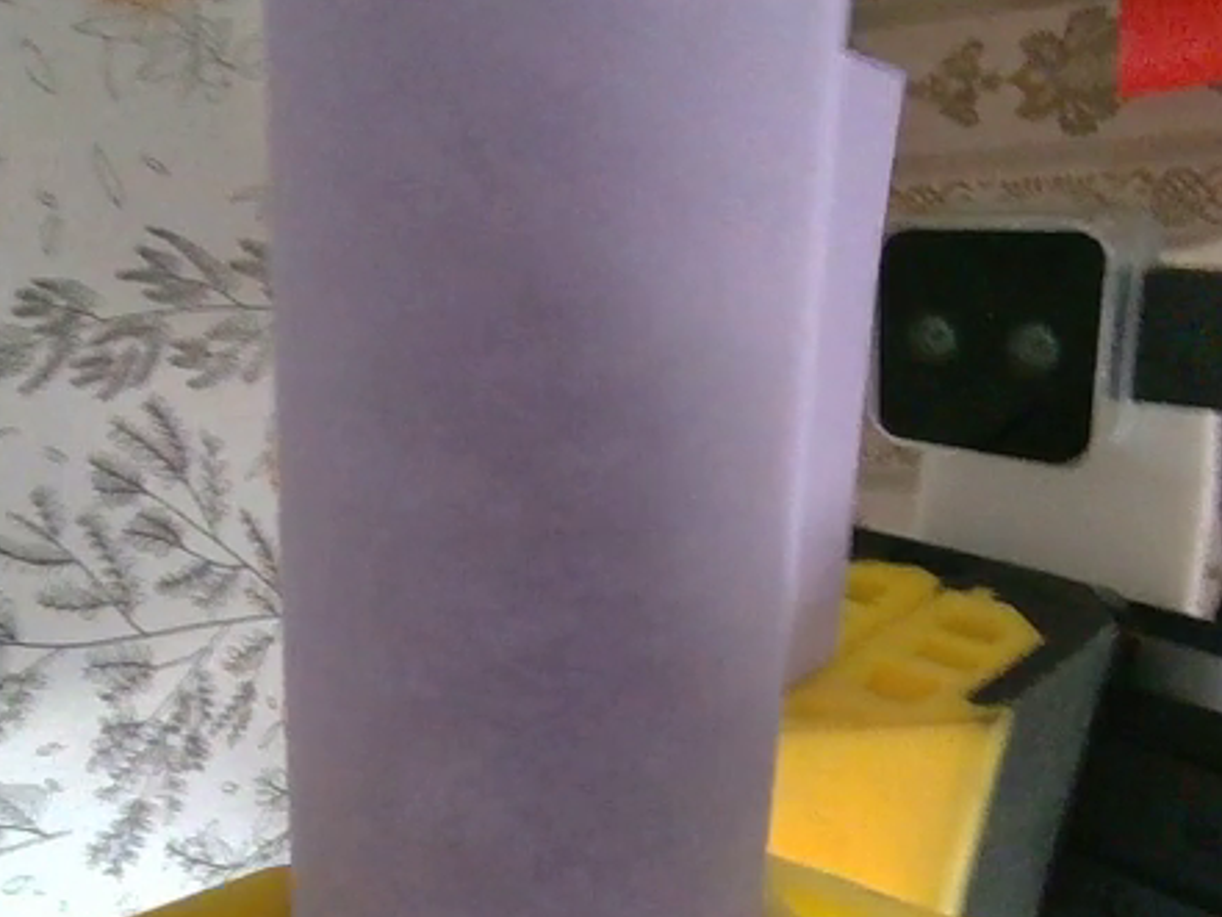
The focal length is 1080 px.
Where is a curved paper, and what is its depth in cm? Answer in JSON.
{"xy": [547, 403], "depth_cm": 5.0}
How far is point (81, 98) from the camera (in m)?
0.216
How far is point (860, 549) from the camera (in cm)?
19.7
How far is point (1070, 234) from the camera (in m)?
0.174
